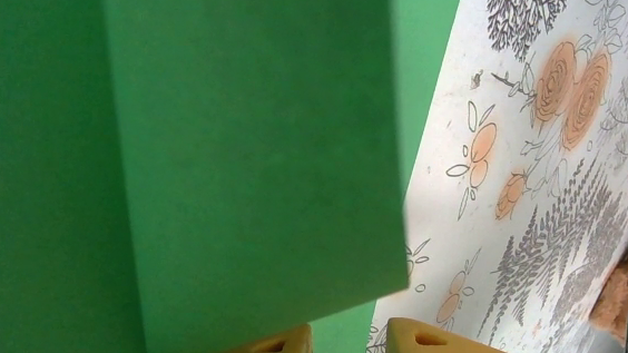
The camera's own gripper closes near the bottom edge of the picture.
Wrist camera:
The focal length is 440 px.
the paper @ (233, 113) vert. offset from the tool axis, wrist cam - up 55 mm
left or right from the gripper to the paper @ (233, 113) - left
